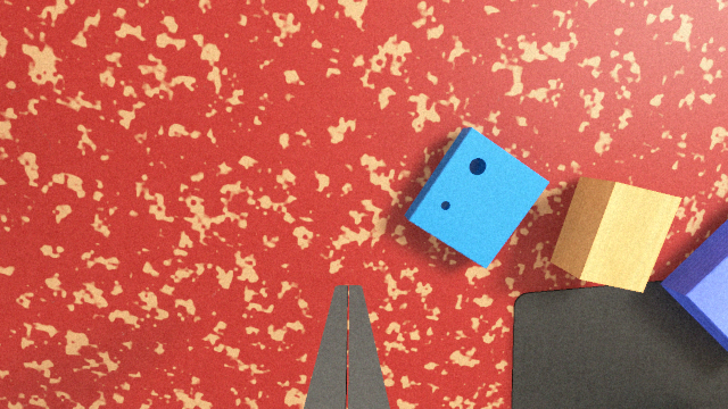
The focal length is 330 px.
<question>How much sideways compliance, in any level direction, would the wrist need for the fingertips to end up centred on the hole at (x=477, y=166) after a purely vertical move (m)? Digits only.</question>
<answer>0.084</answer>
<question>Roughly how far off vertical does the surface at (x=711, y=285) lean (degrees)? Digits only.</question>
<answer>90</answer>
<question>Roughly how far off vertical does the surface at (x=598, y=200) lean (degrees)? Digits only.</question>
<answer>0</answer>
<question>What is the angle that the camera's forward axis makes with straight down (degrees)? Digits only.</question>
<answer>12</answer>
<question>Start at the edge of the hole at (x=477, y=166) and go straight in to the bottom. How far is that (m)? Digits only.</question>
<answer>0.010</answer>
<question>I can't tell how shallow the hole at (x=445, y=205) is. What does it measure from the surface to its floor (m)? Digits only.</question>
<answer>0.005</answer>
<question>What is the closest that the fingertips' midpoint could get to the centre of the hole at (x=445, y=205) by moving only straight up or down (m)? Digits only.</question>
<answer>0.059</answer>
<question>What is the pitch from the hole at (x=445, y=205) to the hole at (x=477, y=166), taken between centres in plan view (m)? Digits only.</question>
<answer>0.028</answer>
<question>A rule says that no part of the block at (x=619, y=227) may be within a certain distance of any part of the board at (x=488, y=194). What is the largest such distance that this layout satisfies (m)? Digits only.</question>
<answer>0.026</answer>
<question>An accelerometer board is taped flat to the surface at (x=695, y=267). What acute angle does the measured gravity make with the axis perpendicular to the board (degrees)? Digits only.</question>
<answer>90</answer>
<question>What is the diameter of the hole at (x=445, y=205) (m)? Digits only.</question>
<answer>0.005</answer>
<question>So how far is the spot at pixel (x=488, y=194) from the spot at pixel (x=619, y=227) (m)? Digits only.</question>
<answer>0.072</answer>
